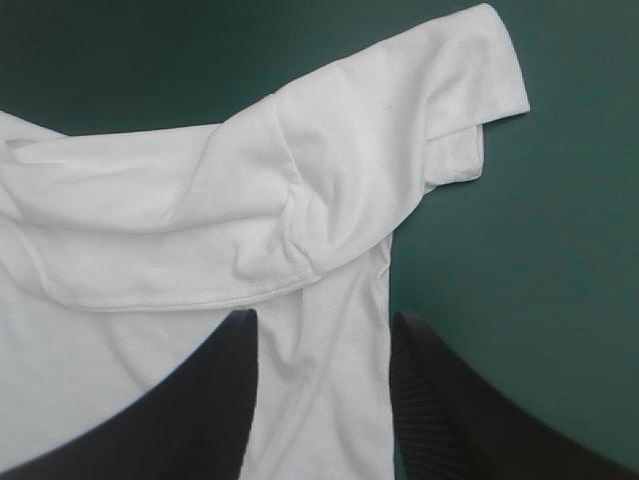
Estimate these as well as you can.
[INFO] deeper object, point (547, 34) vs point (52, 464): Point (547, 34)
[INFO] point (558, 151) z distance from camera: 30cm
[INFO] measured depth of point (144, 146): 33cm
